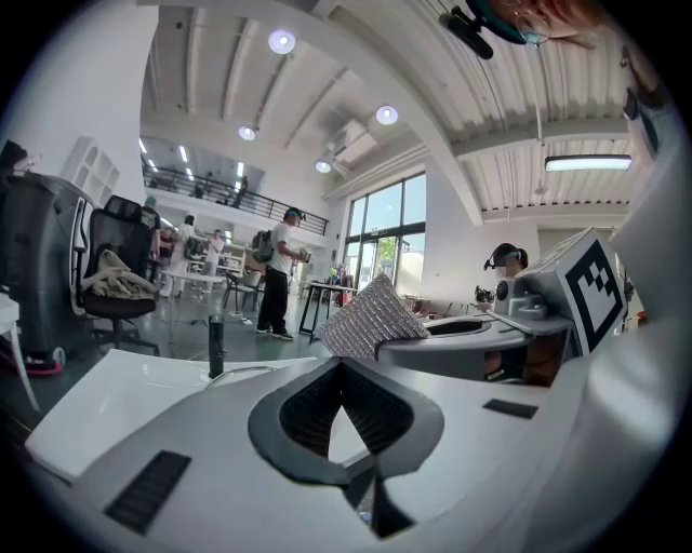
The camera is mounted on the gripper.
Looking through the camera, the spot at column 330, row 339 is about 14.8 cm away.
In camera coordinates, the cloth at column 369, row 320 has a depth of 13.0 cm.
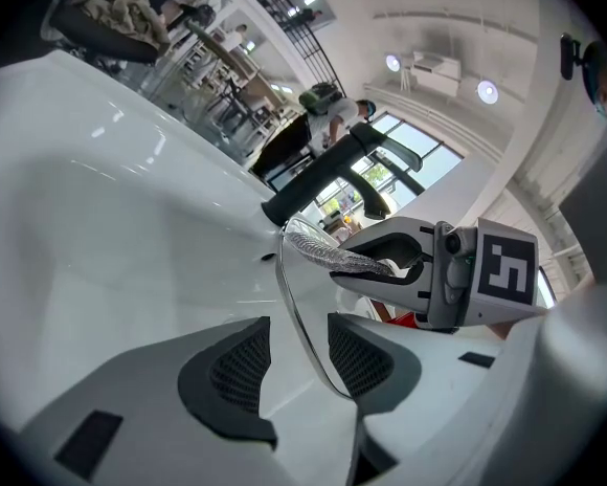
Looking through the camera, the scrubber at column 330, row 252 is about 14.1 cm away.
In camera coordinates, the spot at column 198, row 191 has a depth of 12.4 cm.
